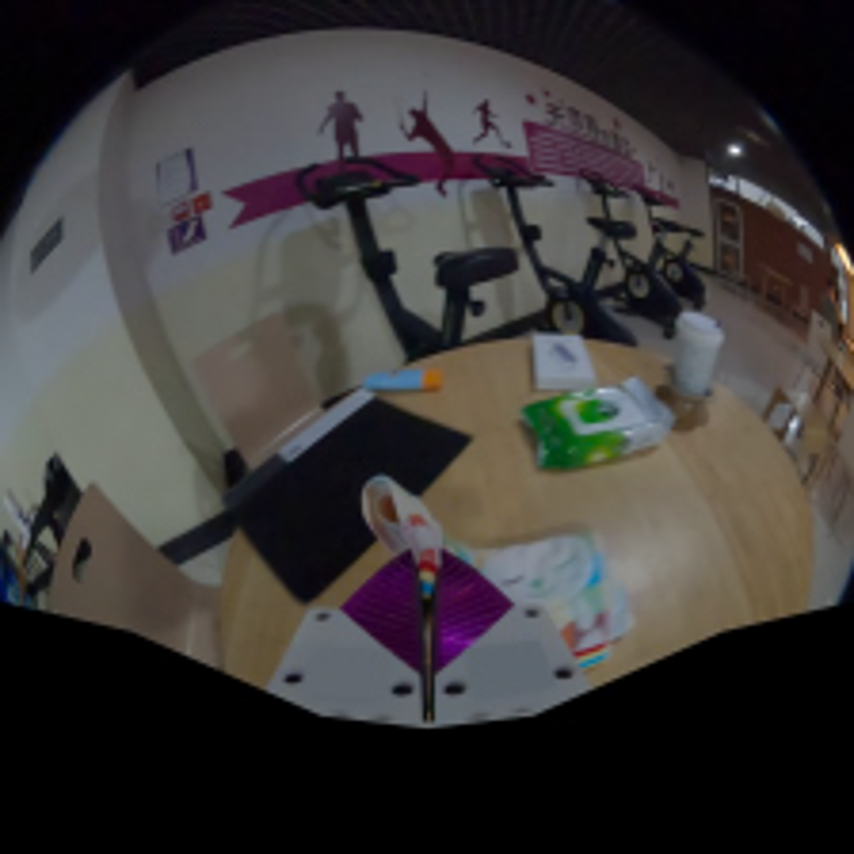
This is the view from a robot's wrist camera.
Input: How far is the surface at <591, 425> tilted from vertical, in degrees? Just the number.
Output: 82
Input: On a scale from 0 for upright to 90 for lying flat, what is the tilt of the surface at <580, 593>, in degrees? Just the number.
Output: 86
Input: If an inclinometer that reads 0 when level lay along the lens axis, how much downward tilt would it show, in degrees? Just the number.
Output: 38
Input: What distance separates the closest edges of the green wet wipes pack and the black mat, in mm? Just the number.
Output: 82
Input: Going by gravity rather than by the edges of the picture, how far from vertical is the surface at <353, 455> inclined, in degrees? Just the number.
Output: 86
